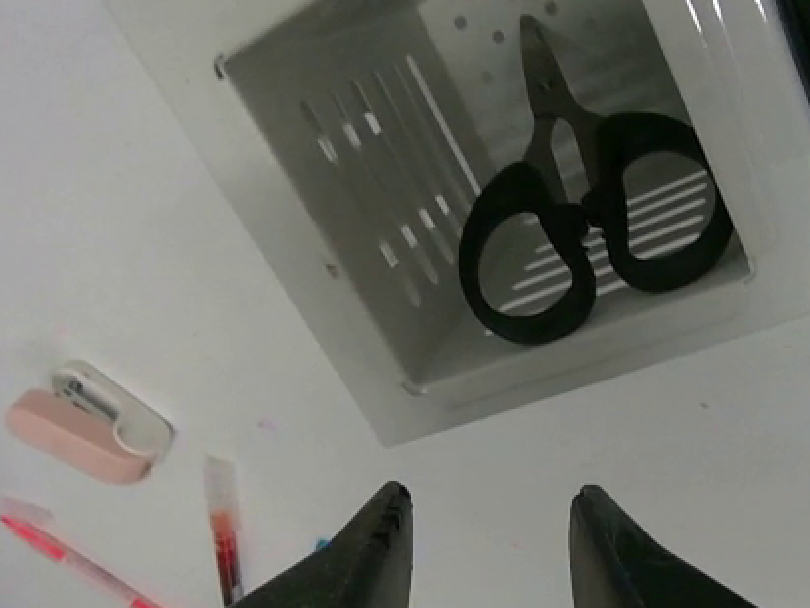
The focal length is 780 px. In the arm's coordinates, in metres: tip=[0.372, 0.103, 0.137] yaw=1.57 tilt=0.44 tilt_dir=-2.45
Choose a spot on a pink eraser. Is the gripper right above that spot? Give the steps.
Pink eraser: pixel (46, 422)
Where the gripper would land: (615, 244)
Offset right in the picture ≈ -0.244 m
Offset up in the picture ≈ -0.093 m
Picture right, in the arm's axes = (cos(yaw), sin(yaw)) = (cos(1.57), sin(1.57)) = (0.001, 1.000)
Picture up, in the arm's axes = (-sin(yaw), cos(yaw)) = (-1.000, 0.001)
Move = offset right * picture right + offset up * picture up = -0.244 * (0.001, 1.000) + (-0.093) * (-1.000, 0.001) = (0.093, -0.244) m
Goal = tip + move = (0.372, 0.103) + (0.093, -0.244) = (0.465, -0.141) m
Distance to move = sqrt(0.093^2 + (-0.244)^2) = 0.261 m
Lined up (within 0.02 m)? 0.261 >= 0.02, so no
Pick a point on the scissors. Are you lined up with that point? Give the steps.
Scissors: pixel (616, 142)
Where the gripper would land: (615, 244)
Offset right in the picture ≈ 0.010 m
Offset up in the picture ≈ 0.054 m
Picture right, in the arm's axes = (cos(yaw), sin(yaw)) = (cos(1.57), sin(1.57)) = (0.001, 1.000)
Picture up, in the arm's axes = (-sin(yaw), cos(yaw)) = (-1.000, 0.001)
Move = offset right * picture right + offset up * picture up = 0.010 * (0.001, 1.000) + 0.054 * (-1.000, 0.001) = (-0.054, 0.010) m
Goal = tip + move = (0.372, 0.103) + (-0.054, 0.010) = (0.318, 0.113) m
Distance to move = sqrt((-0.054)^2 + 0.010^2) = 0.055 m
Lined up (within 0.02 m)? 0.055 >= 0.02, so no
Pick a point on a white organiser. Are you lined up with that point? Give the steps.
White organiser: pixel (334, 54)
Where the gripper would land: (615, 244)
Offset right in the picture ≈ -0.051 m
Offset up in the picture ≈ 0.072 m
Picture right, in the arm's axes = (cos(yaw), sin(yaw)) = (cos(1.57), sin(1.57)) = (0.001, 1.000)
Picture up, in the arm's axes = (-sin(yaw), cos(yaw)) = (-1.000, 0.001)
Move = offset right * picture right + offset up * picture up = -0.051 * (0.001, 1.000) + 0.072 * (-1.000, 0.001) = (-0.072, -0.051) m
Goal = tip + move = (0.372, 0.103) + (-0.072, -0.051) = (0.300, 0.052) m
Distance to move = sqrt((-0.072)^2 + (-0.051)^2) = 0.088 m
Lined up (within 0.02 m)? 0.088 >= 0.02, so no
